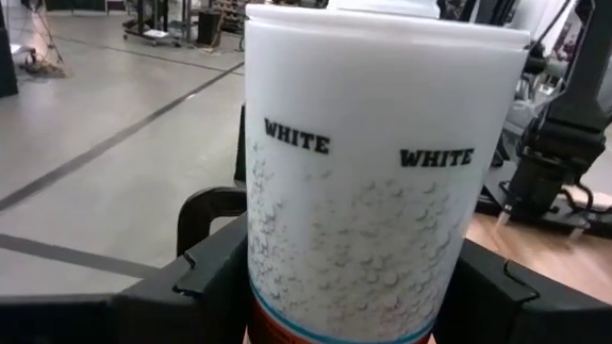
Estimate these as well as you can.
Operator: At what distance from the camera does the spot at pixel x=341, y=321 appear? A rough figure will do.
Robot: I'd say 7 centimeters.
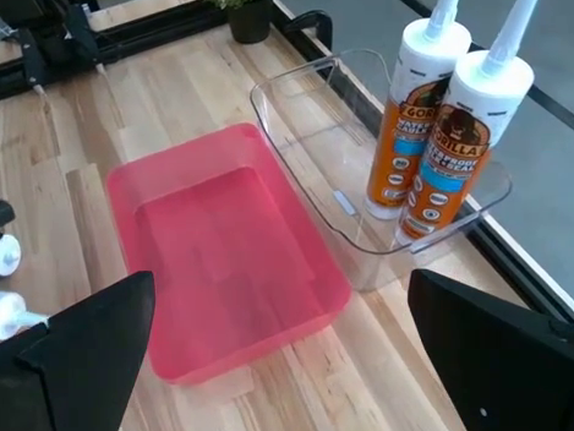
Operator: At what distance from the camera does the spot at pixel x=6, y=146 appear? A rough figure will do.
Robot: I'd say 56 centimeters.
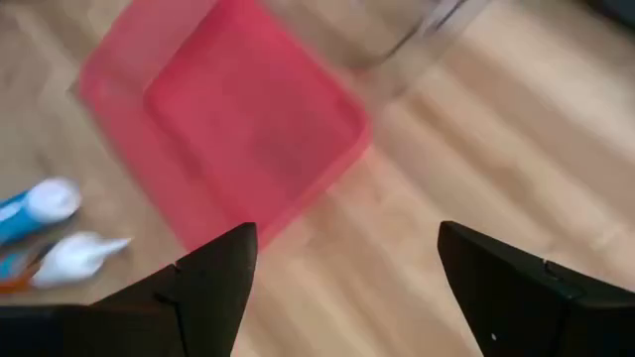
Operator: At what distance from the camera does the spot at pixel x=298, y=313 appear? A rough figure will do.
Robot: I'd say 31 centimeters.
